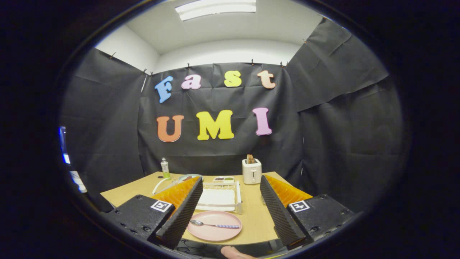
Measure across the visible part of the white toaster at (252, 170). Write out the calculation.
Physical span ~ 12.6 cm
Opposite edges: (242, 172), (261, 170)
Apparent span = sqrt((261 - 242)**2 + (172 - 170)**2) = 19 px
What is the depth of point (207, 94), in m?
1.122
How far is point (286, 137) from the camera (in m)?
1.075
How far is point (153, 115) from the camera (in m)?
1.056
